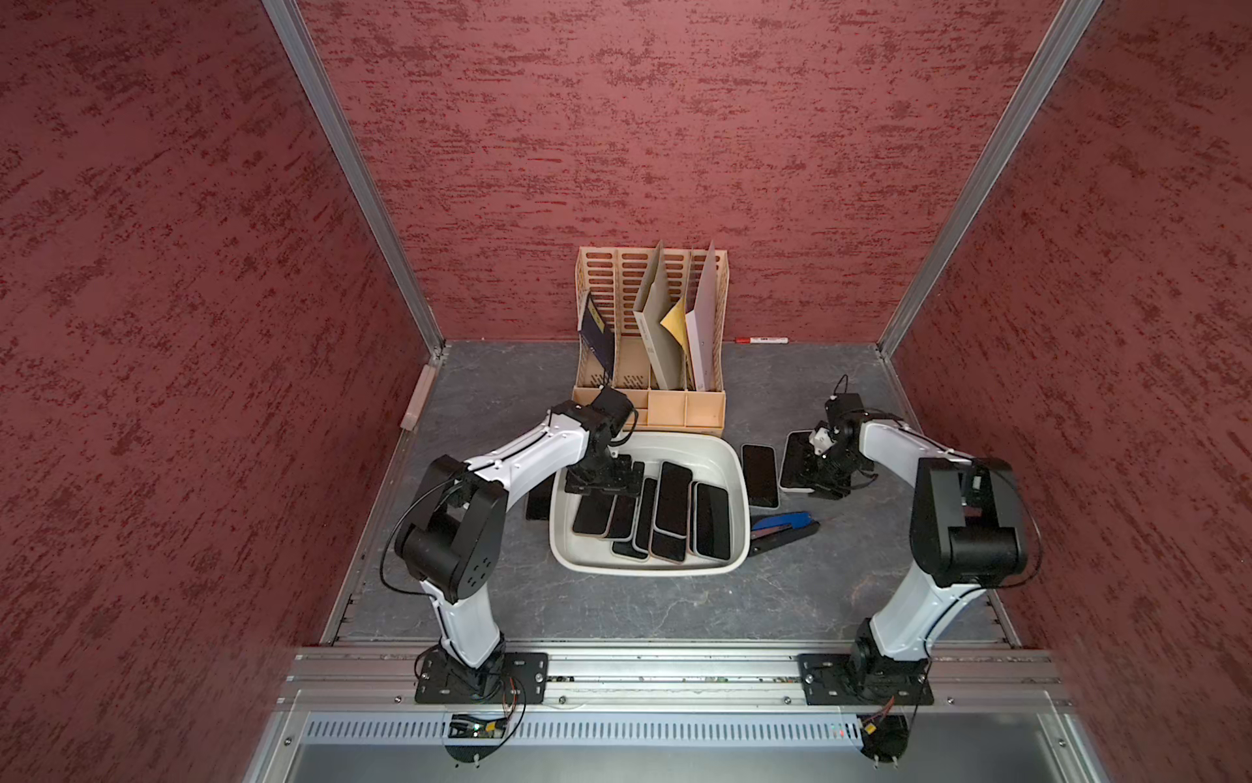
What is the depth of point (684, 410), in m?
1.01
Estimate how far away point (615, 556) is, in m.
0.88
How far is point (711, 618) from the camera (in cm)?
81.8
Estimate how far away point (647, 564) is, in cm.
87.2
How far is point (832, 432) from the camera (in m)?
0.84
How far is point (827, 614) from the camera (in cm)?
82.5
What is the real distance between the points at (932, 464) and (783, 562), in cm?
43.9
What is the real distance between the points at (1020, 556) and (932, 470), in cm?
11.8
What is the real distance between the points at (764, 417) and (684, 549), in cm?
38.2
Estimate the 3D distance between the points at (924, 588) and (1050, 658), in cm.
46.9
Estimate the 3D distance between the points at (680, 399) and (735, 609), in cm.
42.1
